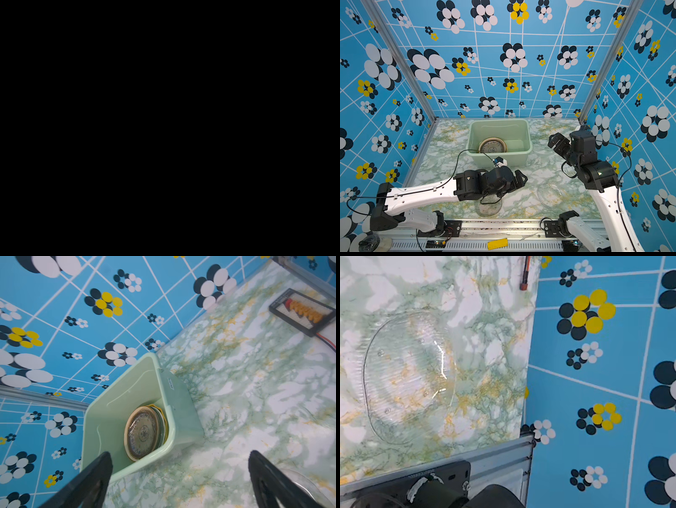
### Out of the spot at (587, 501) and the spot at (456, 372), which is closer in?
the spot at (456, 372)

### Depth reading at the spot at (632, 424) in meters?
0.604 m

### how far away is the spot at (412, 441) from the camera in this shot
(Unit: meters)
0.385 m

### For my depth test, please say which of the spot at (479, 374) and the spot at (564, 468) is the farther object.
the spot at (564, 468)

